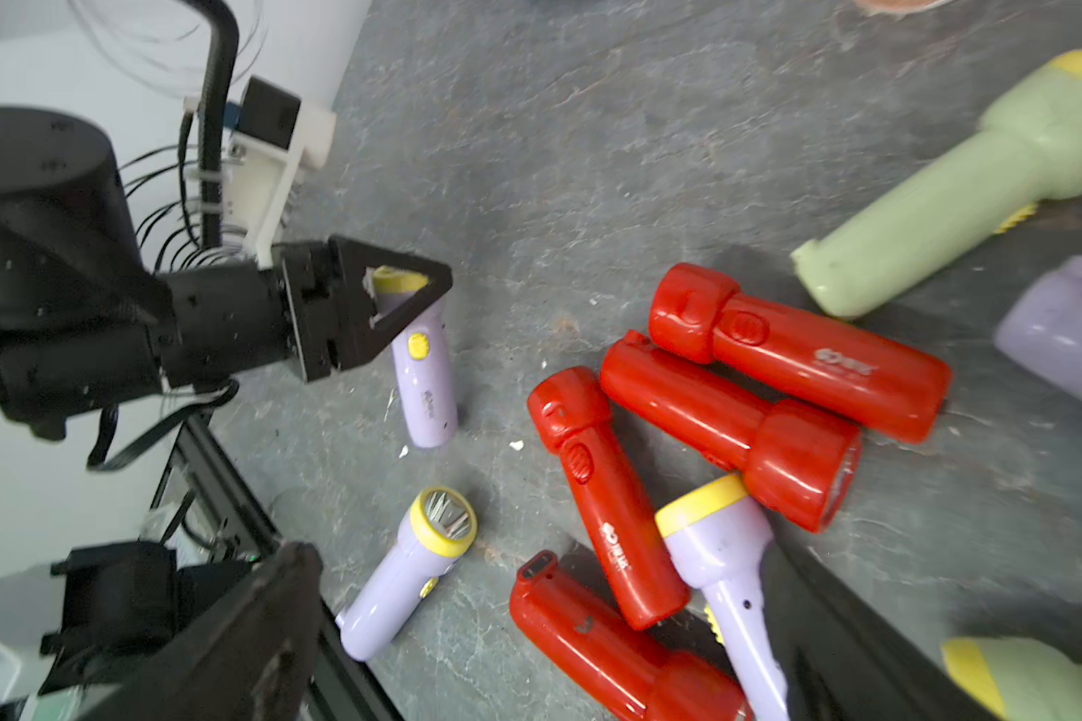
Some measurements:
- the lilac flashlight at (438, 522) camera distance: 0.309 m.
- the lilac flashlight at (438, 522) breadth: 0.037 m.
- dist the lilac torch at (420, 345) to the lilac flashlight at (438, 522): 0.106 m.
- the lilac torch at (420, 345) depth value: 0.317 m.
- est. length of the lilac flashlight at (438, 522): 0.128 m.
